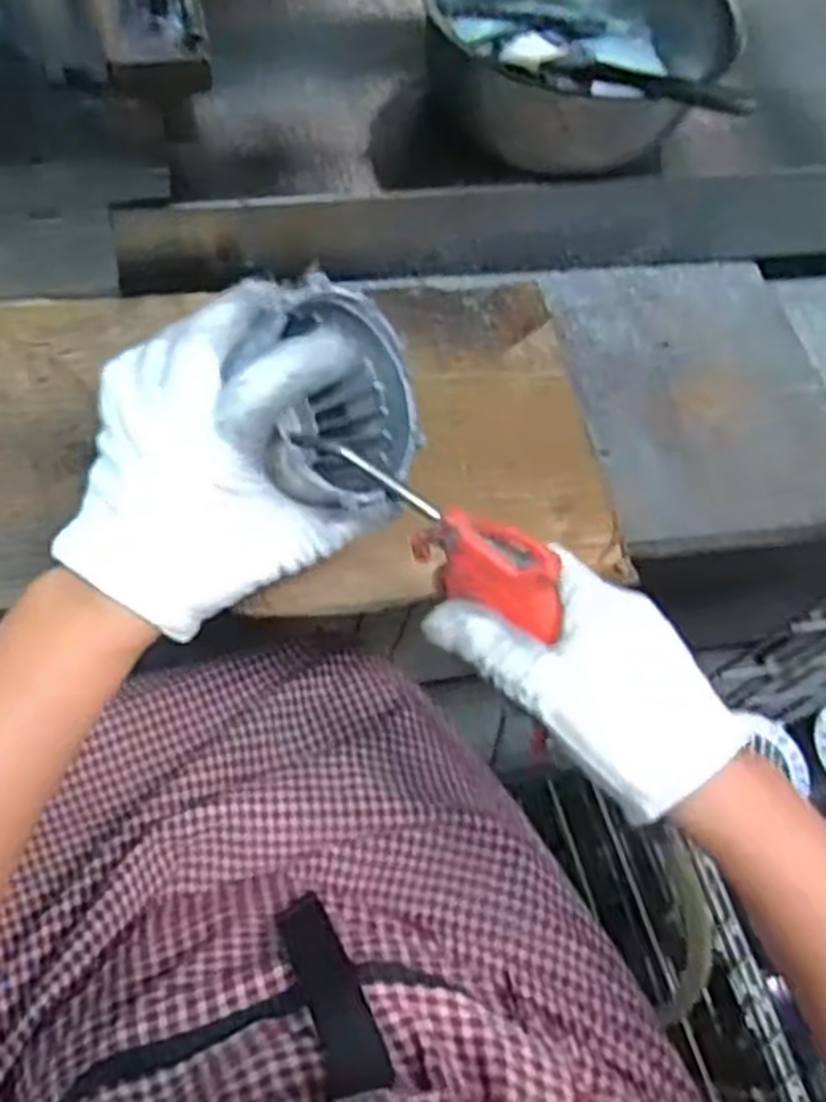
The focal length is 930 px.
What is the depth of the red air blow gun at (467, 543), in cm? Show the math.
Opposite edges: (290, 440), (561, 579)
Actual size ~ 13.2 cm
Size in pixels = sqrt((561 - 290)**2 + (579 - 440)**2) = 305 px
Distance from the camera = focal length * actual size / size in pixels = 930 * 13.2 / 305 = 40.2 cm
